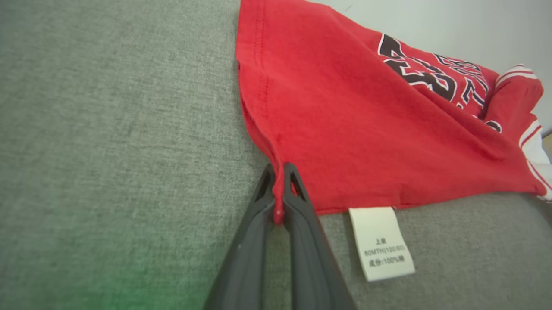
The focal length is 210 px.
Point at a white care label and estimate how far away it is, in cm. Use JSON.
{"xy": [386, 258], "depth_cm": 9.4}
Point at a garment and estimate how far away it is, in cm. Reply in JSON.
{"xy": [403, 127], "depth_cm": 15.1}
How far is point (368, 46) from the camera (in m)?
0.202
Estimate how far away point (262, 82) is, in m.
0.126
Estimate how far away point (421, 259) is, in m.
0.111
